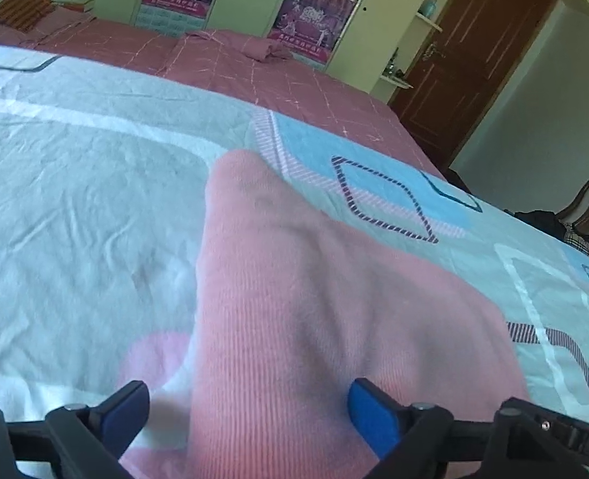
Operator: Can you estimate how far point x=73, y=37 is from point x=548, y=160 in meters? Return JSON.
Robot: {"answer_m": 2.93}
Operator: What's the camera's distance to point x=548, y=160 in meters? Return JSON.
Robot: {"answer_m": 2.45}
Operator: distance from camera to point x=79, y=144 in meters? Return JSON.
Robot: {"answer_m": 0.25}
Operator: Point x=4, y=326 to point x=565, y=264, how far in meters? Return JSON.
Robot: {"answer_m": 0.74}
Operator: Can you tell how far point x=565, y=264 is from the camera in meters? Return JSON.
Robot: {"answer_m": 0.57}
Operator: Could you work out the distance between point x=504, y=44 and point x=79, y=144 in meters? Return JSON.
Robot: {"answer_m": 3.42}
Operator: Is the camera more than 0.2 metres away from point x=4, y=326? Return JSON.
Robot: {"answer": false}
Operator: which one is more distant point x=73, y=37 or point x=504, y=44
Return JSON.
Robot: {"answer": "point x=504, y=44"}
